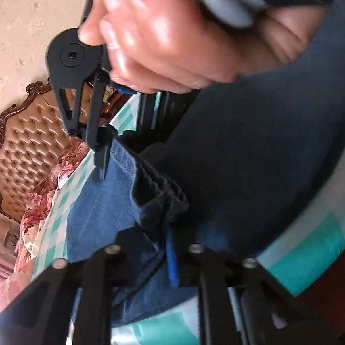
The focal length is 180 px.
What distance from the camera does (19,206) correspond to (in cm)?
161.5

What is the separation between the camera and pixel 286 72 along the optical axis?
0.134 meters

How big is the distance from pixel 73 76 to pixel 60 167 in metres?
1.411

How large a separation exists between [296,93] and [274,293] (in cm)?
15.4

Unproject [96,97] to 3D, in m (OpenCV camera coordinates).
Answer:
(-0.059, -0.060, 0.120)

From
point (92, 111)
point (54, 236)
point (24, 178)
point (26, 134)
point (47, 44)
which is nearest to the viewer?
point (92, 111)

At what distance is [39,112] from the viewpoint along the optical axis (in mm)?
1196

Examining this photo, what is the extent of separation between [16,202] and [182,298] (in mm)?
2495

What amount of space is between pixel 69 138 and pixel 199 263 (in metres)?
1.725

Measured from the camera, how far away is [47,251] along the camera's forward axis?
0.373 meters

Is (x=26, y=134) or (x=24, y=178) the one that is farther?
(x=24, y=178)

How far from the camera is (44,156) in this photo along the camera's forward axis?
4.723 ft

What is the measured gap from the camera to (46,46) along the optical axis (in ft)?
3.108

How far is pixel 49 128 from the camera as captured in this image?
1315 millimetres

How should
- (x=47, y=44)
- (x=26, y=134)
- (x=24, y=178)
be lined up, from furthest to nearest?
1. (x=24, y=178)
2. (x=26, y=134)
3. (x=47, y=44)

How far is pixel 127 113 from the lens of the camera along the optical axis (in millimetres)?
494

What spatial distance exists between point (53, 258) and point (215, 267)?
451 millimetres

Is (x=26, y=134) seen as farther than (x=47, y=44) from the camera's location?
Yes

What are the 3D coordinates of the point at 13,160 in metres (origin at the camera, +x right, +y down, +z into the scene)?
(-1.720, -0.135, 1.315)

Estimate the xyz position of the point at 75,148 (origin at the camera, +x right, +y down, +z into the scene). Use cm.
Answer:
(-72.4, -18.6, 116.3)

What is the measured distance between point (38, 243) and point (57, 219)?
32.1cm

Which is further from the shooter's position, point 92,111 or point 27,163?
point 27,163

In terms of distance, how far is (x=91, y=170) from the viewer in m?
0.473
